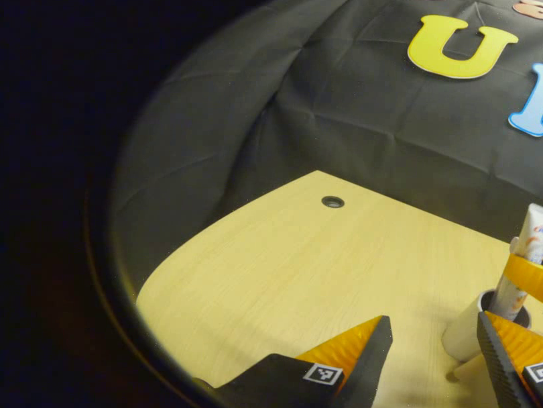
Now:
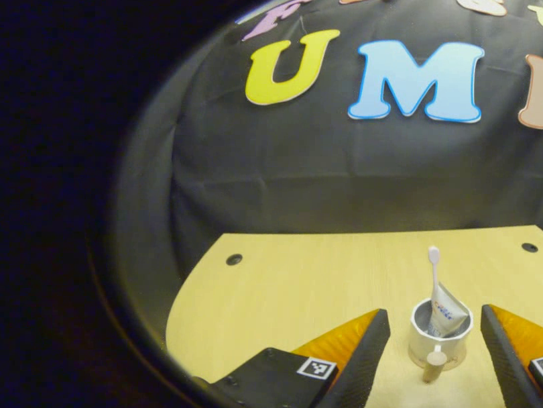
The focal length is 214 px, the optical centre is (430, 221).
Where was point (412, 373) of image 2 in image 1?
hidden
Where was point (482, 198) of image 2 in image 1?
out of view
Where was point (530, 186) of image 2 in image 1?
out of view
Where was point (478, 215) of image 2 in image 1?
out of view
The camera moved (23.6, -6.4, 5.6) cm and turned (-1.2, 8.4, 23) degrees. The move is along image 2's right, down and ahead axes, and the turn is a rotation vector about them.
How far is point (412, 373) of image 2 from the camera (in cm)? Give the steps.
In image 1: hidden, so can't triangulate
Depth ~ 23.0 cm
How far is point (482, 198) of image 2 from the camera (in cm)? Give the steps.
In image 1: out of view, so can't triangulate
Depth ~ 66.8 cm
